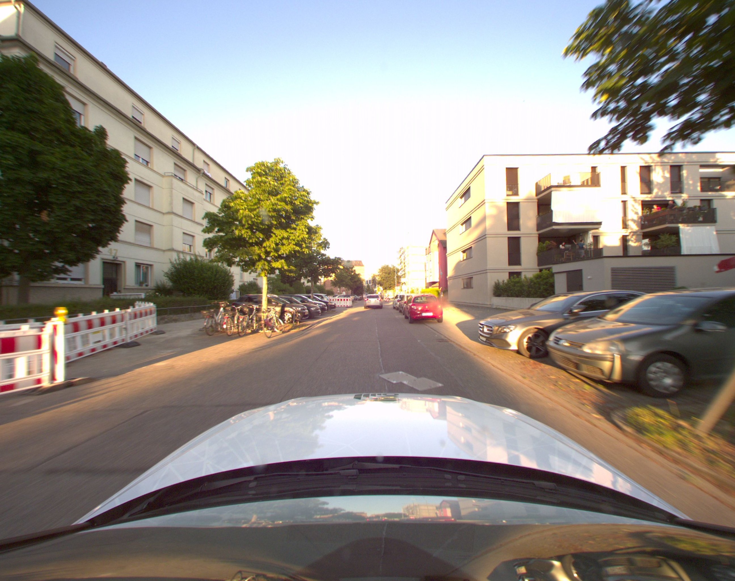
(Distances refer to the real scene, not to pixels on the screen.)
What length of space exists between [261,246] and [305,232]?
2728mm

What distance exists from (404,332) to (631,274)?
35.9 ft

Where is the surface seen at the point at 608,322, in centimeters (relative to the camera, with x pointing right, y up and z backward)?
(403, -58, -471)

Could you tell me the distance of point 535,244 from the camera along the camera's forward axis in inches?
901

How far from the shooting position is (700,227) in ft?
69.3

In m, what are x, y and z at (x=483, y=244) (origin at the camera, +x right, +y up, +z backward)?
(9.50, 3.73, -23.66)

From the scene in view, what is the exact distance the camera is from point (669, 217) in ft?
69.1

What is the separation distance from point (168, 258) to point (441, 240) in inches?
1598

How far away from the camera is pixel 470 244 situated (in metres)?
26.7

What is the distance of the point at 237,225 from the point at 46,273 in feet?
22.8

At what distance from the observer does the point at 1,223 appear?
28.9 ft

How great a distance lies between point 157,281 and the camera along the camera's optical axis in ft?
71.0

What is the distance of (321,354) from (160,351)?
4.79 m

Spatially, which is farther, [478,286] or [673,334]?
[478,286]

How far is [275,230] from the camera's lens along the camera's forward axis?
39.6ft

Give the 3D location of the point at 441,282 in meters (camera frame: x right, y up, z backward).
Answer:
(12.55, 1.06, -50.47)

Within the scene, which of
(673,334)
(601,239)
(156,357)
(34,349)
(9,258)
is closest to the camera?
(673,334)

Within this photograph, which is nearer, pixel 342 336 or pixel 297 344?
pixel 297 344

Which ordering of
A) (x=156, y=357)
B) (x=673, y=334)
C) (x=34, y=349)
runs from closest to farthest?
(x=673, y=334) < (x=34, y=349) < (x=156, y=357)

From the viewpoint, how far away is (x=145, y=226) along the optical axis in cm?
2089

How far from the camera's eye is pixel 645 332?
3.99 m

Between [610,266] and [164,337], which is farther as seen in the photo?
[610,266]

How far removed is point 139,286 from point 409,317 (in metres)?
19.9
